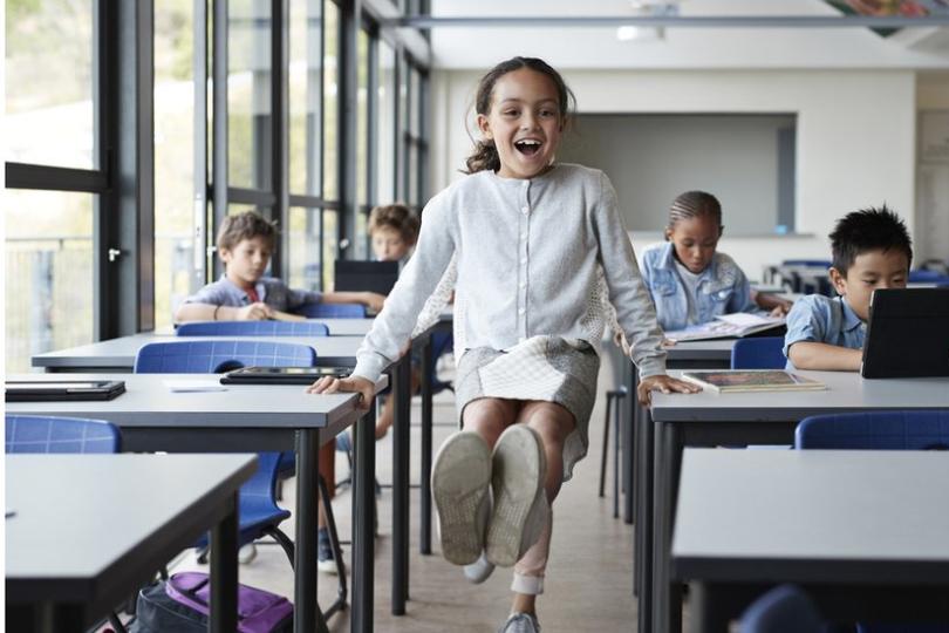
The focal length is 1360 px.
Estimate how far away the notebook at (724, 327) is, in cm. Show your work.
Endpoints: (665, 333), (784, 323)
True size ≈ 32.6 cm
Size in the image = √((784 - 665)² + (333 - 323)²) = 119 px
Distance = focal length · true size / size in the image = 1360 · 32.6 / 119 = 372.6 cm
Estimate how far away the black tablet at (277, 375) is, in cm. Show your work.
Endpoints: (221, 375), (348, 375)
True size ≈ 24.6 cm
Size in the image = 348 - 221 = 127 px
Distance = focal length · true size / size in the image = 1360 · 24.6 / 127 = 263.4 cm
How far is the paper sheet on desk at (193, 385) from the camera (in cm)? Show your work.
Endpoints: (165, 386), (227, 386)
True size ≈ 11.5 cm
Size in the image = 227 - 165 = 62 px
Distance = focal length · true size / size in the image = 1360 · 11.5 / 62 = 252.3 cm
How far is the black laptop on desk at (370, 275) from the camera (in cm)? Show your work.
Endpoints: (334, 275), (398, 278)
True size ≈ 26.7 cm
Size in the image = √((398 - 334)² + (278 - 275)²) = 64 px
Distance = focal length · true size / size in the image = 1360 · 26.7 / 64 = 567.4 cm
